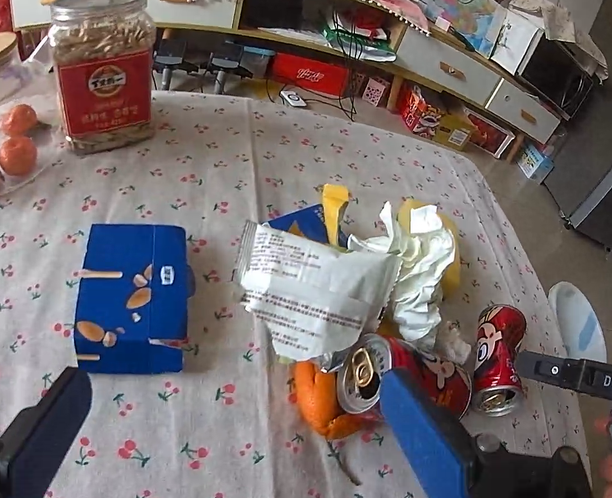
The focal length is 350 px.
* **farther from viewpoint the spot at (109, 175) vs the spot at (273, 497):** The spot at (109, 175).
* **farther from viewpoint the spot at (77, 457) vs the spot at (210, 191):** The spot at (210, 191).
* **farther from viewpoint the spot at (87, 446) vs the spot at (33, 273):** The spot at (33, 273).
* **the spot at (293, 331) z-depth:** 19.2 cm.
